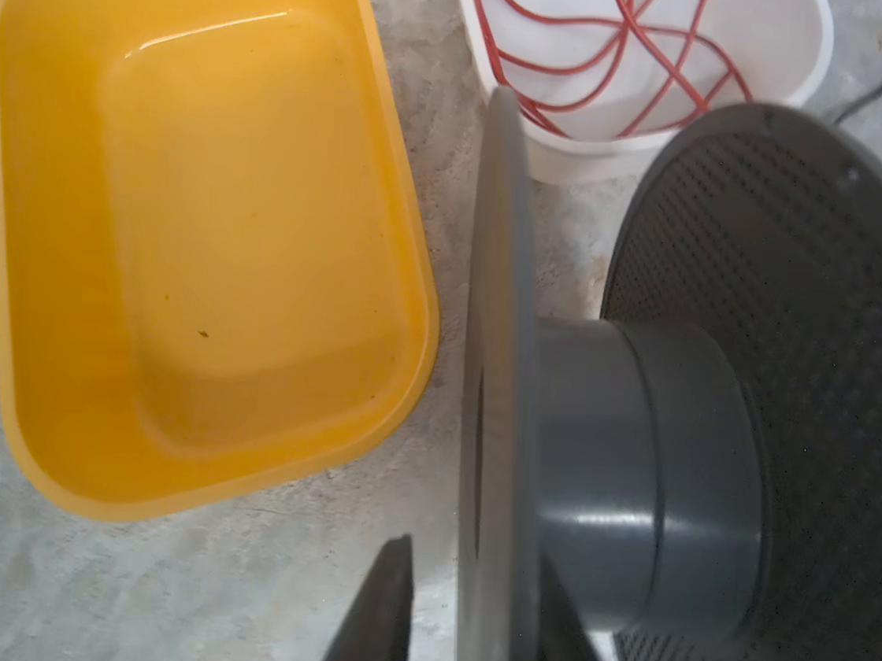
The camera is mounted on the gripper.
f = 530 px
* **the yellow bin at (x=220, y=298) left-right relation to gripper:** left
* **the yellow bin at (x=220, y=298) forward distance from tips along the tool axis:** 168mm
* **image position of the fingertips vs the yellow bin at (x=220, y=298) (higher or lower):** lower
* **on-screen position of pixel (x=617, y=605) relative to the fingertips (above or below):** below
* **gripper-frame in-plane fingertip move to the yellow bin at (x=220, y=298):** 117mm left, 46mm down
